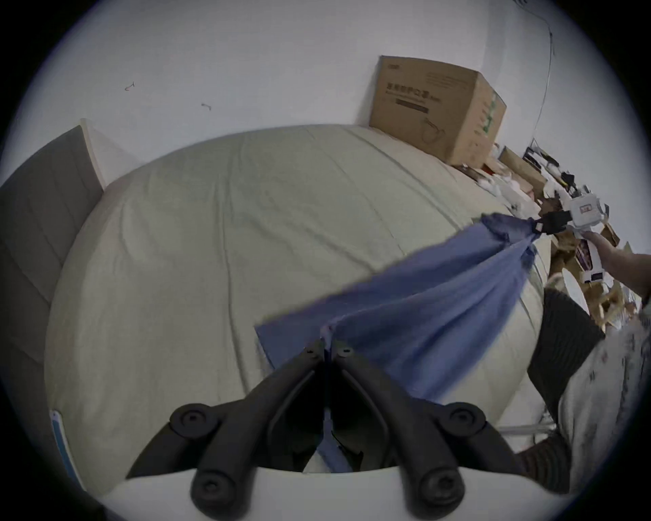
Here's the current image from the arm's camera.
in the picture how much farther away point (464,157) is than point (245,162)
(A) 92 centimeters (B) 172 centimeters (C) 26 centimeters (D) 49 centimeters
C
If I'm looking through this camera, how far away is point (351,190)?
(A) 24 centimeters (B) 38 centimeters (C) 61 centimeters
B
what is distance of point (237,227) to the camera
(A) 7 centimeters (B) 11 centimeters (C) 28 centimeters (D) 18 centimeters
C
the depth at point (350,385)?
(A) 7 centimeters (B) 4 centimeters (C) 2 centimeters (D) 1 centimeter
A
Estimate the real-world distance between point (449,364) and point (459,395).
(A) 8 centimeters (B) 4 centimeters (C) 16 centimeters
B
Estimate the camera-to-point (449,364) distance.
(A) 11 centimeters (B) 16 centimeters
B
